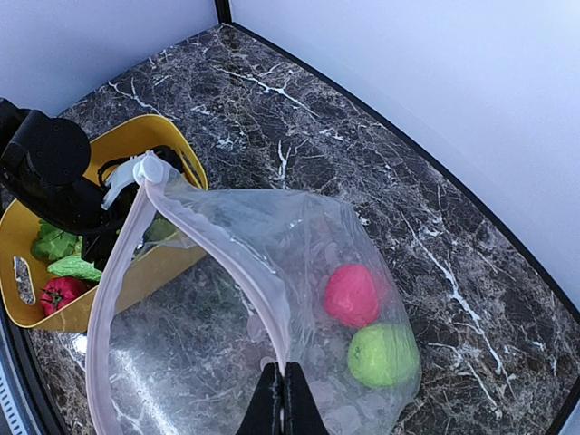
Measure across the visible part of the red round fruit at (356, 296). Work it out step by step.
Actual span ≈ 5.8 cm
Endpoints: (324, 296), (378, 296)
Span in the image = 378 - 324 = 54 px
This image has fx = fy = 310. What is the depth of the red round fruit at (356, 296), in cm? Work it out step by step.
Distance from the camera = focal length × actual span / span in the image = 310 × 5.8 / 54 = 33.3 cm
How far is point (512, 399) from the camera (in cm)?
29.7
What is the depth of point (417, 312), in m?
0.369
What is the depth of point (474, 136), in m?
0.405
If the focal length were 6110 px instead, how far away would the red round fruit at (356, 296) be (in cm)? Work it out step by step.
Distance from the camera = focal length × actual span / span in the image = 6110 × 5.8 / 54 = 656.3 cm
